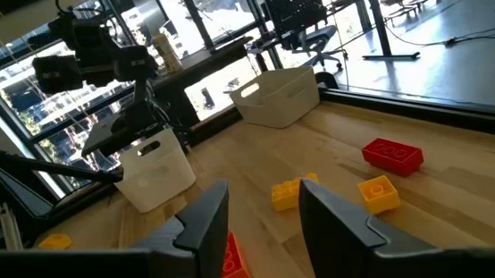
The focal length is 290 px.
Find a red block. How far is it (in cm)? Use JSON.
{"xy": [390, 155], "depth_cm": 34.9}
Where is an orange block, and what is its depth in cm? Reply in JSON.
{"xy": [380, 193], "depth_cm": 30.3}
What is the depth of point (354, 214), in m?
0.076
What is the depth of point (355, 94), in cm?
55.4
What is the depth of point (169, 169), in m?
0.533
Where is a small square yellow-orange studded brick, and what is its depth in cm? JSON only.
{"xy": [58, 241], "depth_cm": 57.7}
